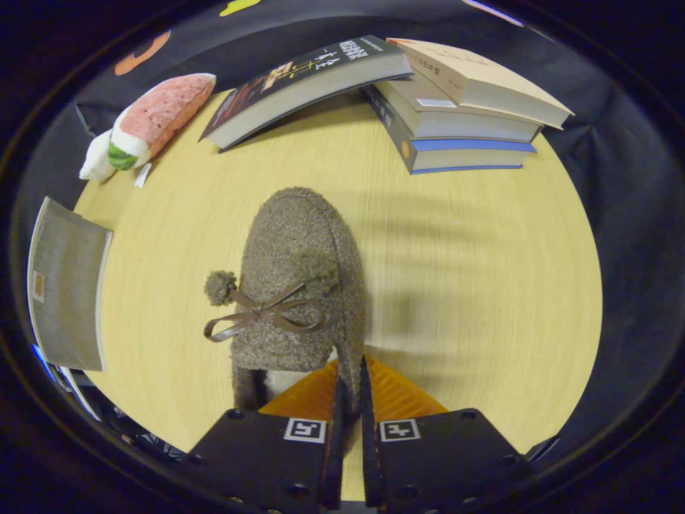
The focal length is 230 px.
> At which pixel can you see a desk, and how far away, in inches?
<479, 285>, 6.6 inches
